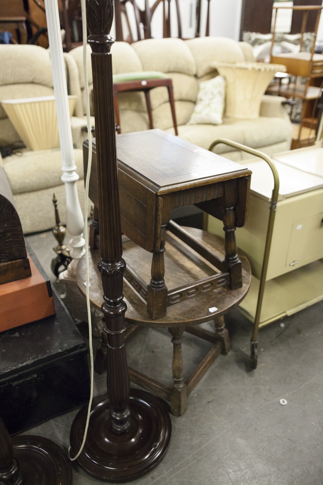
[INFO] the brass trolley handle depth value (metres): 2.2
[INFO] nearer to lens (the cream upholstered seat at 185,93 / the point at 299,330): point at 299,330
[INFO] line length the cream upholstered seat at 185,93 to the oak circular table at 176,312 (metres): 2.6
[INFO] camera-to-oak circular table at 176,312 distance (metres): 2.1
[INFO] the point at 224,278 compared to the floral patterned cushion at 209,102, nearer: point at 224,278
